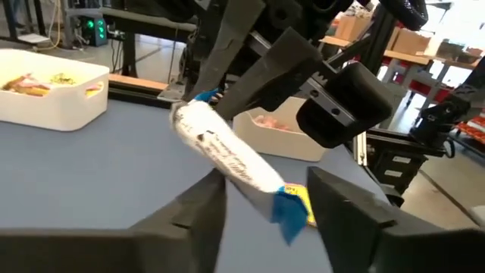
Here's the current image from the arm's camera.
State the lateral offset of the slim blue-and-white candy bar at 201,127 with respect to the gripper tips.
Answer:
1.1 inches left
